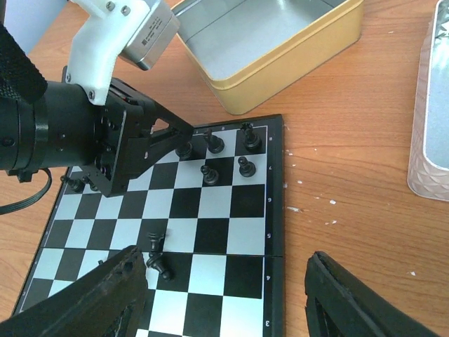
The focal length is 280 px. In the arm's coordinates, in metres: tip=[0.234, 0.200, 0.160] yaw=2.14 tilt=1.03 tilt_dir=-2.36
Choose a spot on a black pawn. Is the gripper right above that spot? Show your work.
Black pawn: at (247, 166)
Spot straight below the gripper: (293, 294)
Offset right in the image: about -0.026 m
Offset up in the image: about 0.107 m
Image right, in the arm's axes = (cos(yaw), sin(yaw)) = (cos(2.14), sin(2.14)) = (-0.539, 0.842)
Image up, in the arm's axes = (-sin(yaw), cos(yaw)) = (-0.842, -0.539)
Move = offset right * image right + offset up * image up = -0.026 * (-0.539, 0.842) + 0.107 * (-0.842, -0.539) = (-0.076, -0.080) m
Target = tip + move = (0.234, 0.200) + (-0.076, -0.080) = (0.158, 0.120) m
Length of the move = sqrt((-0.076)^2 + (-0.080)^2) = 0.110 m
Lined up (within 0.02 m)? 0.110 >= 0.02, so no
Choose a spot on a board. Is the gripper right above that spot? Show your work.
Board: at (222, 243)
Spot straight below the gripper: (293, 294)
Offset right in the image: about -0.055 m
Offset up in the image: about 0.041 m
Image right, in the arm's axes = (cos(yaw), sin(yaw)) = (cos(2.14), sin(2.14)) = (-0.539, 0.842)
Image up, in the arm's axes = (-sin(yaw), cos(yaw)) = (-0.842, -0.539)
Move = offset right * image right + offset up * image up = -0.055 * (-0.539, 0.842) + 0.041 * (-0.842, -0.539) = (-0.005, -0.068) m
Target = tip + move = (0.234, 0.200) + (-0.005, -0.068) = (0.229, 0.132) m
Length of the move = sqrt((-0.005)^2 + (-0.068)^2) = 0.068 m
Lined up (within 0.02 m)? 0.068 >= 0.02, so no
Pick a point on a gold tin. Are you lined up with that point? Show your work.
Gold tin: at (250, 48)
Spot straight below the gripper: (293, 294)
Offset right in the image: about -0.021 m
Offset up in the image: about 0.294 m
Image right, in the arm's axes = (cos(yaw), sin(yaw)) = (cos(2.14), sin(2.14)) = (-0.539, 0.842)
Image up, in the arm's axes = (-sin(yaw), cos(yaw)) = (-0.842, -0.539)
Move = offset right * image right + offset up * image up = -0.021 * (-0.539, 0.842) + 0.294 * (-0.842, -0.539) = (-0.236, -0.176) m
Target = tip + move = (0.234, 0.200) + (-0.236, -0.176) = (-0.002, 0.024) m
Length of the move = sqrt((-0.236)^2 + (-0.176)^2) = 0.294 m
Lined up (within 0.02 m)? 0.294 >= 0.02, so no
